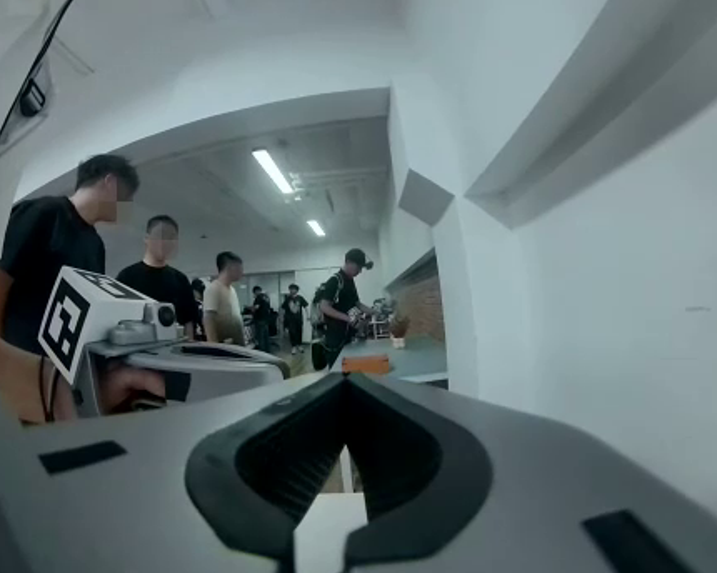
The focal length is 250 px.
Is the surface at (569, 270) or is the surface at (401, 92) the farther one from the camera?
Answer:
the surface at (401, 92)
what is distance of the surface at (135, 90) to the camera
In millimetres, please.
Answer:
roughly 976 millimetres
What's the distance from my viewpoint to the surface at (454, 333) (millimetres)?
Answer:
roughly 1085 millimetres
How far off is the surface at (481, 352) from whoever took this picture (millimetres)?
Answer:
roughly 833 millimetres
